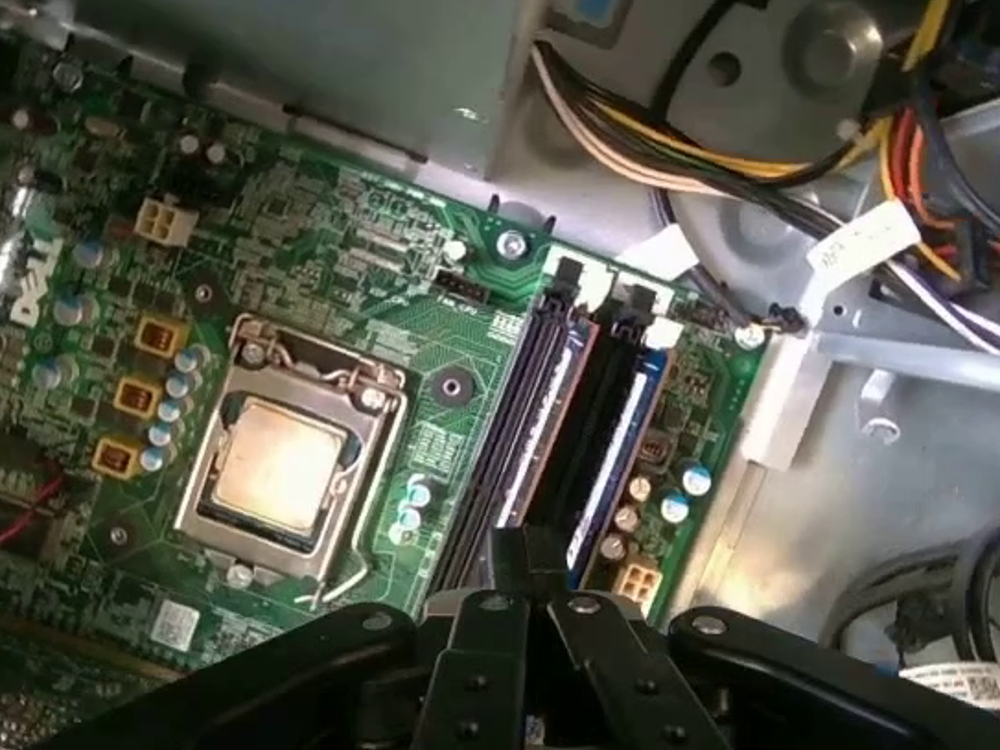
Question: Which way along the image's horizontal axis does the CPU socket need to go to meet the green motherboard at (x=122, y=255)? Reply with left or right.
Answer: left

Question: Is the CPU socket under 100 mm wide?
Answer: yes

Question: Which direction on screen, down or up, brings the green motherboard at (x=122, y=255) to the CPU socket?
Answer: down

